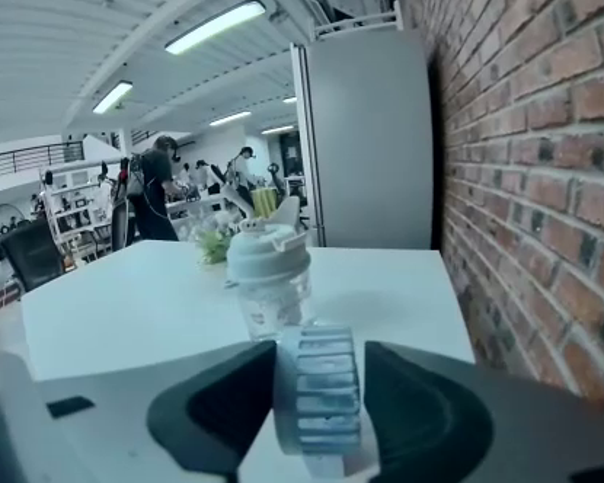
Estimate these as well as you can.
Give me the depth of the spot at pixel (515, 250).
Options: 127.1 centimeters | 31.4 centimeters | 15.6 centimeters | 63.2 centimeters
31.4 centimeters
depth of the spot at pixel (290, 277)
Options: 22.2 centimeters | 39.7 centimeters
22.2 centimeters
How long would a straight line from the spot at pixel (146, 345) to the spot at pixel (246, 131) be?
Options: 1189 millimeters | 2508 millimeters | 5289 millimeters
5289 millimeters
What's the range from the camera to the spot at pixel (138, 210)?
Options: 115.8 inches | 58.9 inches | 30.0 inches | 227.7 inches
58.9 inches
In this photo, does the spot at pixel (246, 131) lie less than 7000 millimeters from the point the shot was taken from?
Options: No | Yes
Yes
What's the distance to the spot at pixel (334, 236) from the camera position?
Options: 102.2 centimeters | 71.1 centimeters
102.2 centimeters
